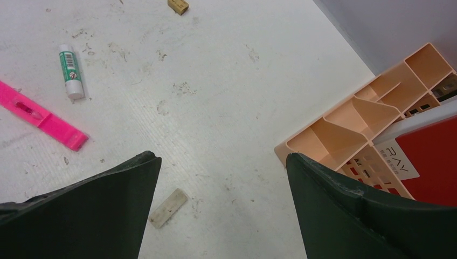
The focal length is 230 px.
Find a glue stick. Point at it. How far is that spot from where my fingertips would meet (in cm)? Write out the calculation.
Where the fingertips would meet: pixel (222, 158), depth ≈ 14.9 cm
Glue stick: pixel (70, 69), depth ≈ 32.8 cm
Forward = object depth − fingertip depth = 32.8 − 14.9 = 17.9 cm
Right of the fingertips ≈ -21.8 cm
Down from the fingertips ≈ -10.2 cm
Total distance = √(forward² + right² + down²) = √(17.9² + (-21.8)² + (-10.2)²) = 30.0 cm
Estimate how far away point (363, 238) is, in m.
0.069
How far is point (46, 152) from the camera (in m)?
0.307
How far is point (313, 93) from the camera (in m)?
0.428
